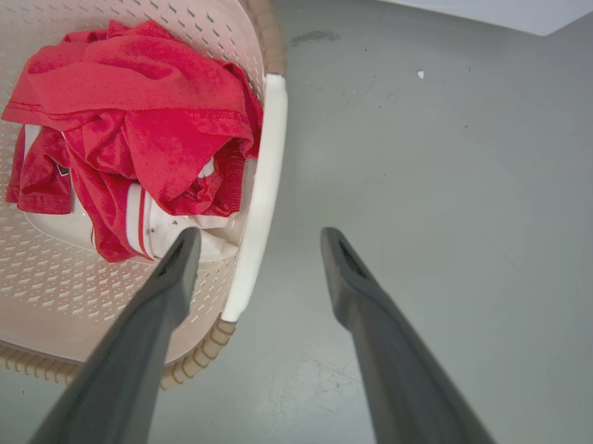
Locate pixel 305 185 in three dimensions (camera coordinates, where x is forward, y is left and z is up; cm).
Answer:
(30.8, -0.8, 3.7)

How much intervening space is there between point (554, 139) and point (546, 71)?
61 millimetres

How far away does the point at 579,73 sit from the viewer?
0.296m

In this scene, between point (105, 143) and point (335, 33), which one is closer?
point (105, 143)

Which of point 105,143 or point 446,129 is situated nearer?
point 105,143

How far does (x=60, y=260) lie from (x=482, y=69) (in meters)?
0.444

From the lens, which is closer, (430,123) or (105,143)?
(105,143)

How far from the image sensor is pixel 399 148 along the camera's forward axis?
304 millimetres

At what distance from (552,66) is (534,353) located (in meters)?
0.270

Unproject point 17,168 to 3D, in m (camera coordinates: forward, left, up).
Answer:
(0.287, 0.299, 0.058)

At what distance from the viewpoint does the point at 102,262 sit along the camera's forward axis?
0.945 feet

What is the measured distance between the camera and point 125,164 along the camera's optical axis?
0.237m

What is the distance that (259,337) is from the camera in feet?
1.061

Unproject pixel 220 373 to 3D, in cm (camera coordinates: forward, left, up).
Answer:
(32.9, 8.4, -16.7)

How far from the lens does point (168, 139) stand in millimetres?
224

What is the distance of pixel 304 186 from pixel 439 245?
5.54 inches

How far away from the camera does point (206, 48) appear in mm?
226

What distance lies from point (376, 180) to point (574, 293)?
8.55 inches

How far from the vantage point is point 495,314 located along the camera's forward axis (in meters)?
0.318

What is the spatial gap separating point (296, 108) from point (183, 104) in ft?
0.396

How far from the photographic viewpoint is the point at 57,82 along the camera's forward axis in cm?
19.9
